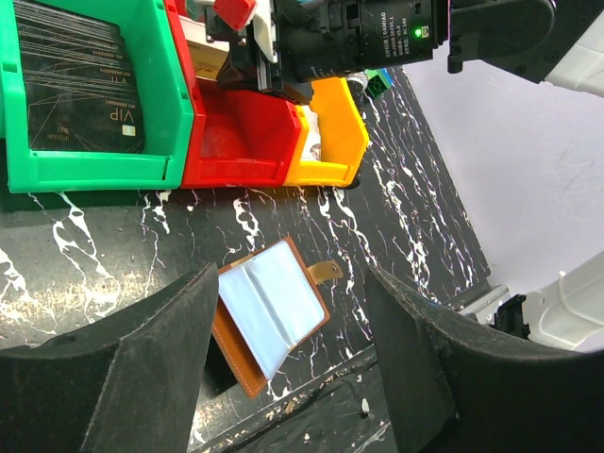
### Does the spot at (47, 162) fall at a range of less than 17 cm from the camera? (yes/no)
no

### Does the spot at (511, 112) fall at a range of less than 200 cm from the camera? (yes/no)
yes

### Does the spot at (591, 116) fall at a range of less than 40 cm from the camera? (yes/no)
no

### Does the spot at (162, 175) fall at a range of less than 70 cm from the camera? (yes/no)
yes

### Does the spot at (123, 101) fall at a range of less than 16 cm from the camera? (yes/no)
no

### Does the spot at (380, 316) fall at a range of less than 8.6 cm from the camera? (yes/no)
no

